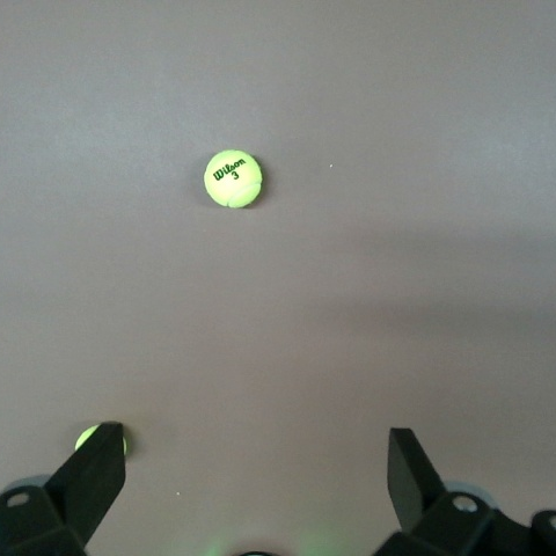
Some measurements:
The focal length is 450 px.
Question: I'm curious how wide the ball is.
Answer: 2.8 inches.

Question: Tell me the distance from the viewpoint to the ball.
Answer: 20.6 inches.

